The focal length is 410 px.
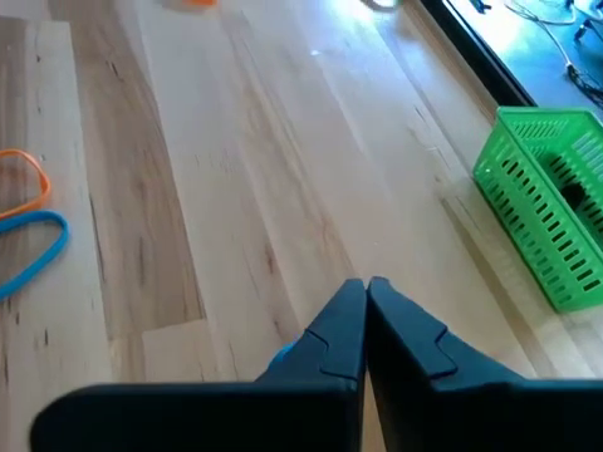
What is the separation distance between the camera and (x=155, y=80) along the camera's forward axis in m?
0.280

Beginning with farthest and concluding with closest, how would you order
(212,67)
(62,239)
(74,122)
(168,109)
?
1. (212,67)
2. (168,109)
3. (74,122)
4. (62,239)

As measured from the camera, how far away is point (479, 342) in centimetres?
23.6

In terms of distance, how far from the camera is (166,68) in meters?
0.289

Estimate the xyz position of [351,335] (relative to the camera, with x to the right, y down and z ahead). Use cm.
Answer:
(0.9, 1.9, 7.0)

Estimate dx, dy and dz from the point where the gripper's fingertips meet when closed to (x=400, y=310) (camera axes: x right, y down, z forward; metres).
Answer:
(0.001, -0.001, -0.027)

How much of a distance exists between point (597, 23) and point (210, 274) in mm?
3870

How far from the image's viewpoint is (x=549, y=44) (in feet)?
8.690

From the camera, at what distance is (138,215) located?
22.3cm

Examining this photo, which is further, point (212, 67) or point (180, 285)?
point (212, 67)

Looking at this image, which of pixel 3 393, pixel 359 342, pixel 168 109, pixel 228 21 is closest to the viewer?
pixel 359 342

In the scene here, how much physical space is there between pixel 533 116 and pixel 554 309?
0.469ft

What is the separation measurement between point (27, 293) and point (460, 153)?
1.001 ft

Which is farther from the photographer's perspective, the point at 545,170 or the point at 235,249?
the point at 545,170

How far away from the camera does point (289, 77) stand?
0.323 meters

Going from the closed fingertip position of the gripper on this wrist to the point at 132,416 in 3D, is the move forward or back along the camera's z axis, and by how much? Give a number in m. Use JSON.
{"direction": "back", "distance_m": 0.073}

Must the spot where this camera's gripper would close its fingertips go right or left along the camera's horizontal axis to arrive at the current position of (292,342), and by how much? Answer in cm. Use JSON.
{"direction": "left", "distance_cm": 2.3}

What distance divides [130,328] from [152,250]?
0.041 m

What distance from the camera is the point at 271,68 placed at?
1.058ft

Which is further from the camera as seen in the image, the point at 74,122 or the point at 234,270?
the point at 74,122

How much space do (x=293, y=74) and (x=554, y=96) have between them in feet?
8.277

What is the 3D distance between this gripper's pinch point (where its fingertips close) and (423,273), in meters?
0.157

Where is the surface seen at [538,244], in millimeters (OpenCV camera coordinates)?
(161, 12, 265)

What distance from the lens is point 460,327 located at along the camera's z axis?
23.9 cm

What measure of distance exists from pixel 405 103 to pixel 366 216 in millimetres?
137

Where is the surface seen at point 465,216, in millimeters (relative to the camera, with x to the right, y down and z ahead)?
(121, -7, 291)

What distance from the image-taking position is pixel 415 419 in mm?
62
